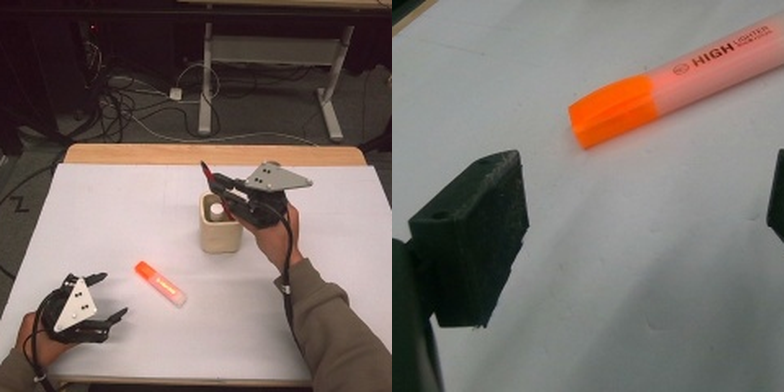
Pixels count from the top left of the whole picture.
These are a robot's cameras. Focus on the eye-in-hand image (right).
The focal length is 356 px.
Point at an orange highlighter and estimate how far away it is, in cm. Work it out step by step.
Position in the image: (696, 74)
Edges: (687, 54), (706, 97)
Span in the image = √((706 − 687)² + (97 − 54)²) = 47 px
True span ≈ 2.3 cm
Depth = focal length × true span / span in the image = 356 × 2.3 / 47 = 17.4 cm
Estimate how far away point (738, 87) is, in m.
0.165
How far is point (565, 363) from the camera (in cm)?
11.8
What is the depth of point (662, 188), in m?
0.146
